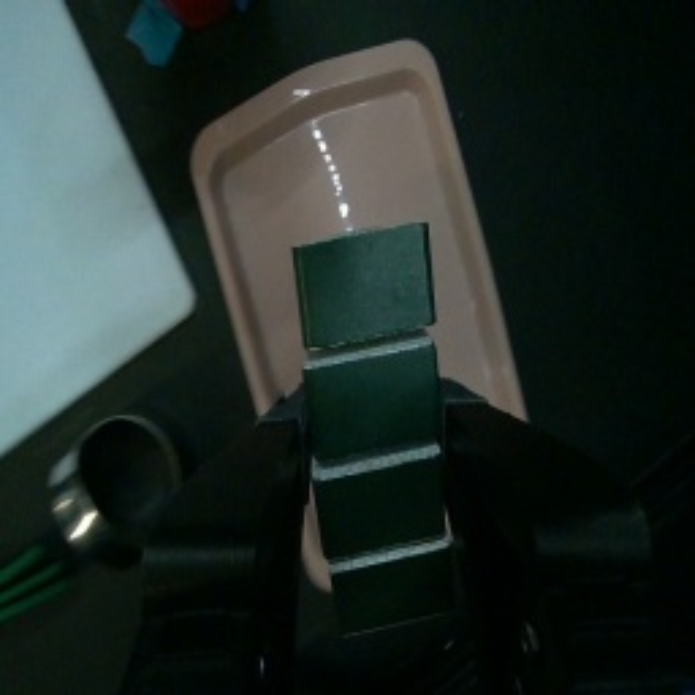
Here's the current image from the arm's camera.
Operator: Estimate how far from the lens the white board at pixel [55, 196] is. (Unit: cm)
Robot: 23.3 centimeters
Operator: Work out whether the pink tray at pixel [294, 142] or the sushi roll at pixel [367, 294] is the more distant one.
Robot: the pink tray
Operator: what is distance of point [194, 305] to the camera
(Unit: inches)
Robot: 9.7 inches
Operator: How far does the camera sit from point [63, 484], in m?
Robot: 0.227 meters
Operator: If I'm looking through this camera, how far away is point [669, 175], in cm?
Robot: 28.1 centimeters
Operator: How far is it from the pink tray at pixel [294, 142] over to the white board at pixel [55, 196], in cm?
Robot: 13.5 centimeters
